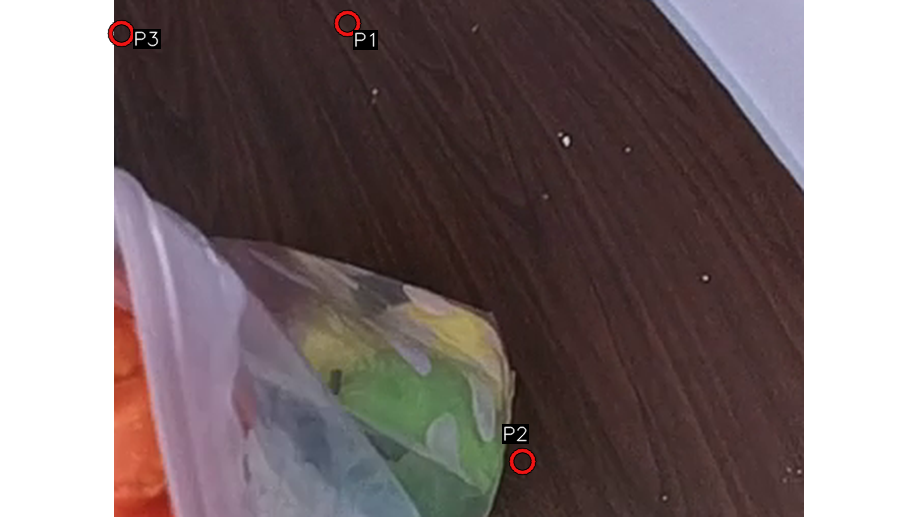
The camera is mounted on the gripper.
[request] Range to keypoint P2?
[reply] Approx. 37.1 cm
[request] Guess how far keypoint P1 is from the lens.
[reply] Approx. 52.1 cm
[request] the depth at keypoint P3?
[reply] Approx. 48.6 cm
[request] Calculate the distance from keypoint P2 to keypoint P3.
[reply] Approx. 43.7 cm
